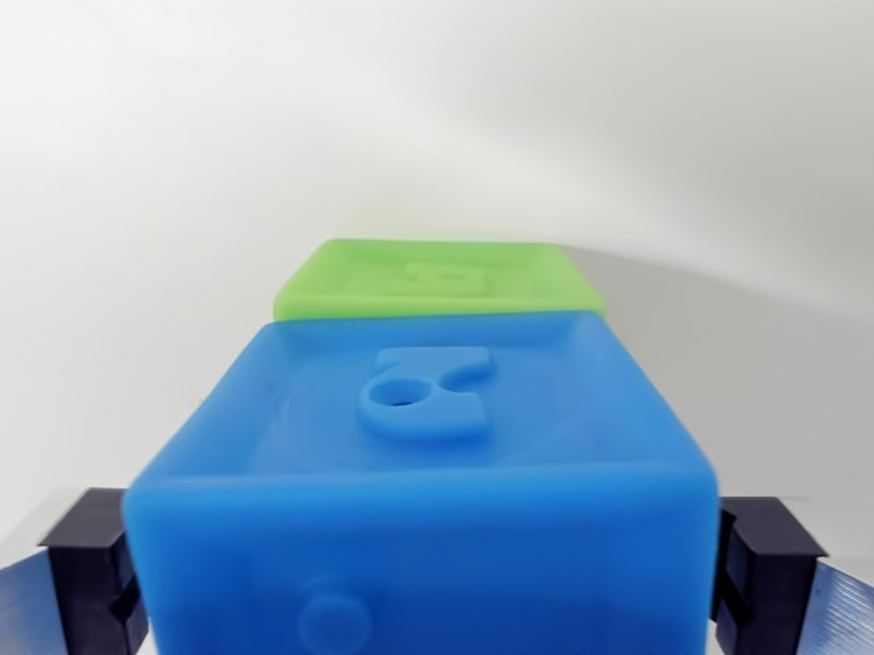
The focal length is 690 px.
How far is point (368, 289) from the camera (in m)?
0.12
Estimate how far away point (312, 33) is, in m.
0.14
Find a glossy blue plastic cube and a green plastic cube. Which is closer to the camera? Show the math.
Glossy blue plastic cube: at (424, 505), depth ≈ 6.4 cm
Green plastic cube: at (437, 280), depth ≈ 12.9 cm
Comparison: 6.4 < 12.9
Answer: glossy blue plastic cube
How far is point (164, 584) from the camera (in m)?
0.06
